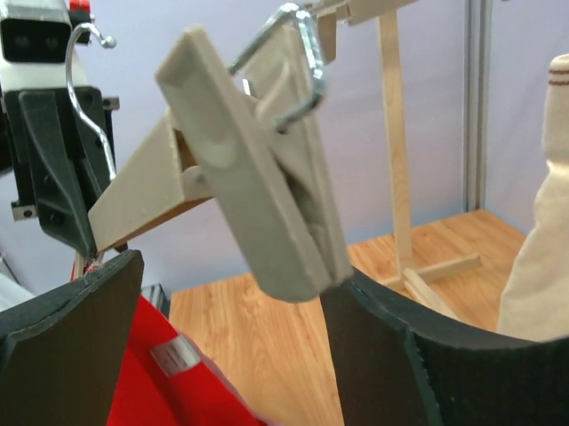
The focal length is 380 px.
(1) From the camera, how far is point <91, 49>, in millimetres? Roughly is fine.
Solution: 616
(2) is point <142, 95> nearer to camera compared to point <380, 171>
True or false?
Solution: True.
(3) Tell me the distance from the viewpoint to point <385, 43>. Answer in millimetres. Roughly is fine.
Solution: 511
